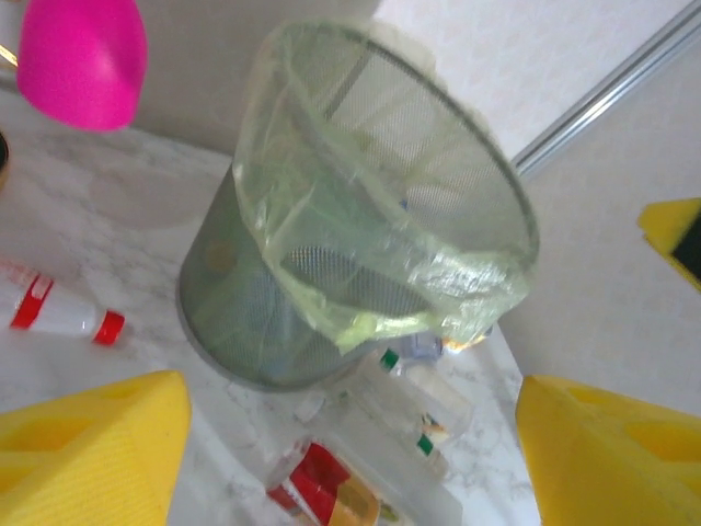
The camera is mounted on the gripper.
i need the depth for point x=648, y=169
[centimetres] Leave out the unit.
70.4
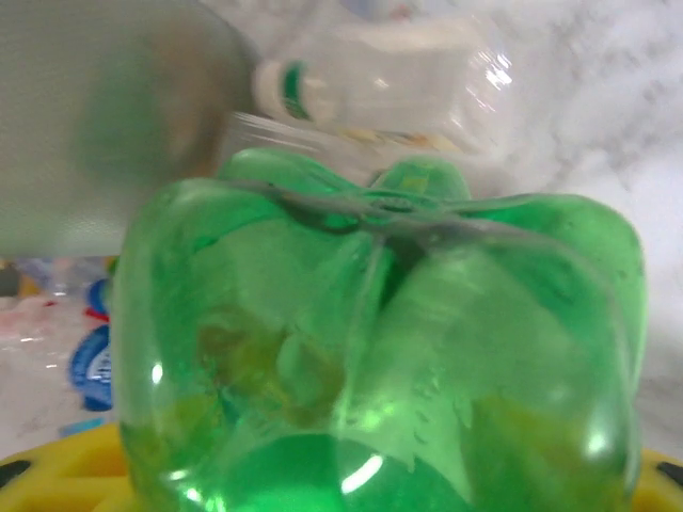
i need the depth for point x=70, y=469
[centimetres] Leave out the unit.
6.2
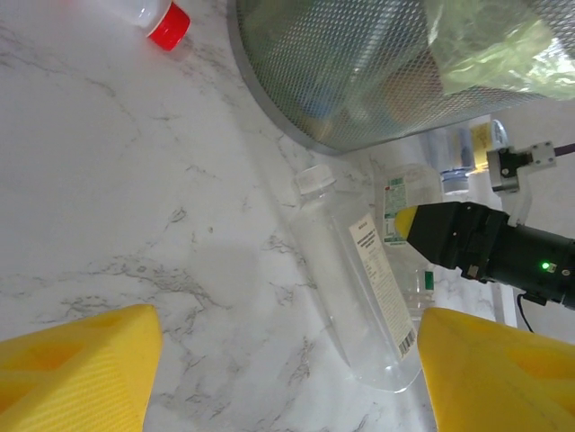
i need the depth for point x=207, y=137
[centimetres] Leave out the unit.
27.3
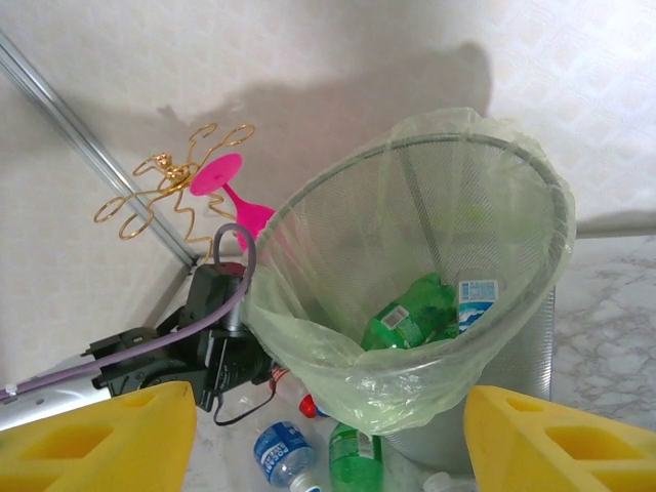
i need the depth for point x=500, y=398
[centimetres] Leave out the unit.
8.1
